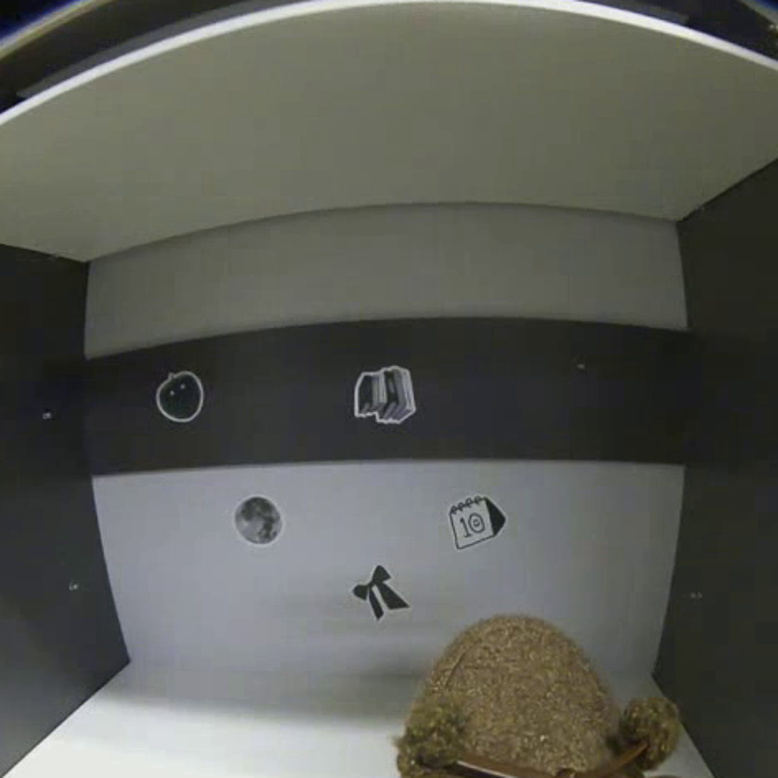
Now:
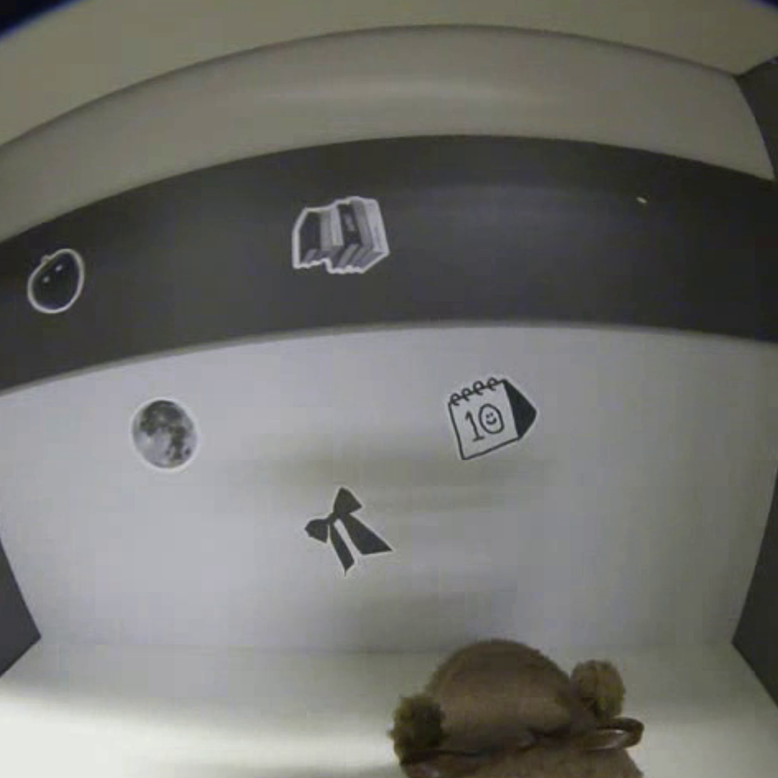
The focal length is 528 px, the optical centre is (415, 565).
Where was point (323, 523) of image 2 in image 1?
[365, 587]
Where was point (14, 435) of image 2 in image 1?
[142, 508]
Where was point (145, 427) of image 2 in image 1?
[245, 514]
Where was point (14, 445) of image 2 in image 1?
[141, 515]
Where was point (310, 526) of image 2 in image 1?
[356, 589]
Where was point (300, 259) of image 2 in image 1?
[359, 410]
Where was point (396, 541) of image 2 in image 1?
[412, 601]
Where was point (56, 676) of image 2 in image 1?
[147, 689]
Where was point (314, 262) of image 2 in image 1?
[367, 413]
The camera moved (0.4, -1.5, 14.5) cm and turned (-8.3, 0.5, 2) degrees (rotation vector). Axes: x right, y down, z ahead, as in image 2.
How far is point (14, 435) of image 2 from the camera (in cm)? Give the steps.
In image 1: (142, 508)
Lens distortion: too large to triangulate
Depth ≈ 26.2 cm
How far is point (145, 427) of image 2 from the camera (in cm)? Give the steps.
In image 1: (245, 514)
Lens distortion: too large to triangulate
Depth ≈ 26.1 cm
